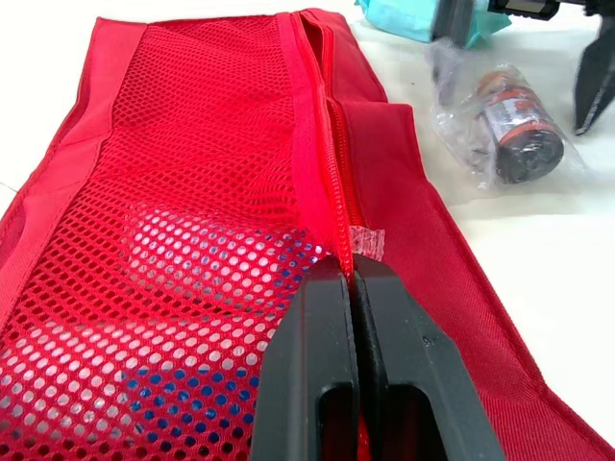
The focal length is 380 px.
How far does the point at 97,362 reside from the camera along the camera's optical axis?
0.336 feet

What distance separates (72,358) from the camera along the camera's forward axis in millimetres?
103

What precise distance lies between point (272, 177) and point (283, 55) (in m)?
0.110

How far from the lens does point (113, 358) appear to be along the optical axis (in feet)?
0.335

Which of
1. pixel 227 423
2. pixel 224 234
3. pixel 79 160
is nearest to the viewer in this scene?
pixel 227 423

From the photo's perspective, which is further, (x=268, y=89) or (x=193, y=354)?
(x=268, y=89)

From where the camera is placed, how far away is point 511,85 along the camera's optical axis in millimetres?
198

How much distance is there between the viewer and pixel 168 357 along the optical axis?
0.331 ft

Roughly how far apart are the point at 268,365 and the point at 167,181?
0.107 metres

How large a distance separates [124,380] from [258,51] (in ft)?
0.622

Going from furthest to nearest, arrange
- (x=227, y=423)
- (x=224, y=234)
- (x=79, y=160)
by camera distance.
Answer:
(x=79, y=160) → (x=224, y=234) → (x=227, y=423)

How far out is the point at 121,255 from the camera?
12.6cm

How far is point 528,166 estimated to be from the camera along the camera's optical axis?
17.1 cm

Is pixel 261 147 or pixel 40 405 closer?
pixel 40 405

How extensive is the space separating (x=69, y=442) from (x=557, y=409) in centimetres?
13.1

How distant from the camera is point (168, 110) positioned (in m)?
0.186

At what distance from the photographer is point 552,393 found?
0.355 feet

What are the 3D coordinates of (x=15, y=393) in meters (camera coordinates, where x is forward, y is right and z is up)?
(0.099, -0.078, -0.043)

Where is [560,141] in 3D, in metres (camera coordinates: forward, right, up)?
(0.171, 0.116, 0.041)

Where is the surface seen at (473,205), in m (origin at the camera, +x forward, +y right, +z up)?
(0.165, 0.072, 0.011)

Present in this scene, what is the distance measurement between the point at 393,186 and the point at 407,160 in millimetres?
18

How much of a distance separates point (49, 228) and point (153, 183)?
4.0cm
